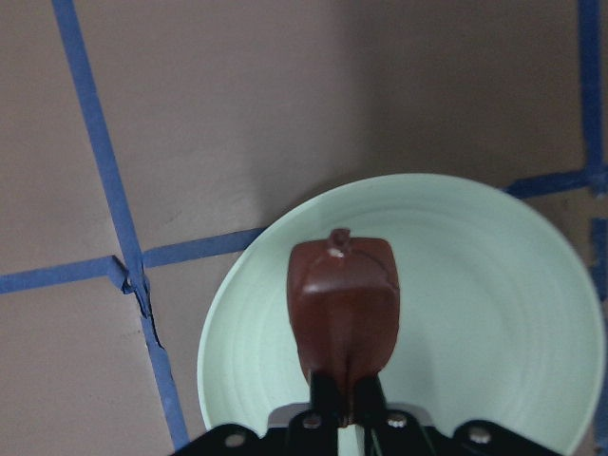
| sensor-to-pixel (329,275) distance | 14 centimeters. |
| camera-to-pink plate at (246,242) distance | Can't see any pink plate. |
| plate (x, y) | (484,286) |
